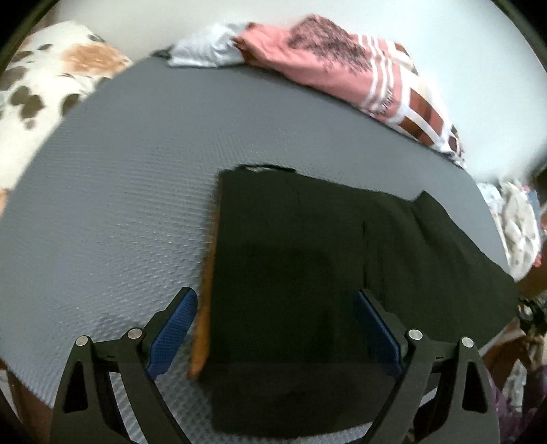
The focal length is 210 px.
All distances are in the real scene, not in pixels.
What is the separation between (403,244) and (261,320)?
13.7 cm

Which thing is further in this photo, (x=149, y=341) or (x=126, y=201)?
(x=126, y=201)

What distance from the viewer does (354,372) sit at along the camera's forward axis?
0.322 ft

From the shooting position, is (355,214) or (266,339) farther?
(355,214)

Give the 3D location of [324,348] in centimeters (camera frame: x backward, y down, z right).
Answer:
(-10.5, 6.9, 3.1)

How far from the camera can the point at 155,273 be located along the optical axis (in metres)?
0.120

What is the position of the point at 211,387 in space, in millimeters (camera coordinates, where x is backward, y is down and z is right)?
(-88, 86, -33)

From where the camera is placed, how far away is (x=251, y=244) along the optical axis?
129 millimetres

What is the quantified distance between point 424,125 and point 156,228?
0.519 m

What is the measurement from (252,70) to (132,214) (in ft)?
1.184

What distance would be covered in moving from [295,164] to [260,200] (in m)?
0.082

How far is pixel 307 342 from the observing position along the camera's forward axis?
106 millimetres

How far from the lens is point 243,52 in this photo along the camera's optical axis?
29.0 centimetres

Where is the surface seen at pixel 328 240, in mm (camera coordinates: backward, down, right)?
(-140, 8, 38)

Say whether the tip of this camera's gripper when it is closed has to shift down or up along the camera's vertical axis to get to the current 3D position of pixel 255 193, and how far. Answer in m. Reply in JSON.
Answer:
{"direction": "up", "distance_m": 0.061}

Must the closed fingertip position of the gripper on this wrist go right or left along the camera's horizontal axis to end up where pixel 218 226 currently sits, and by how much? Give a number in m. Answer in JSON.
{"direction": "left", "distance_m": 0.034}

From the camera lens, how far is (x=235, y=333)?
0.103 meters

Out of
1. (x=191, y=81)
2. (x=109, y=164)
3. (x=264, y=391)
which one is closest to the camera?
(x=264, y=391)

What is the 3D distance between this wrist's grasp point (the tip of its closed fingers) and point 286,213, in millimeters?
49

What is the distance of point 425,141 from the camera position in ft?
1.222

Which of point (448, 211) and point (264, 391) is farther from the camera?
point (448, 211)

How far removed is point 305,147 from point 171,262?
185mm

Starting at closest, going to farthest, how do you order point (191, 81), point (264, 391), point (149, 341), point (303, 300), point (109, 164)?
point (149, 341)
point (264, 391)
point (303, 300)
point (109, 164)
point (191, 81)

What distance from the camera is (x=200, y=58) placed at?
286mm

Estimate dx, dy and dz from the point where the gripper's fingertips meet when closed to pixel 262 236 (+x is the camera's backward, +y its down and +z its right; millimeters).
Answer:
(-1, -30, -6)

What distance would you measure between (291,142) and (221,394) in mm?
238

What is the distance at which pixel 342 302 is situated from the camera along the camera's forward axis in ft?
0.399
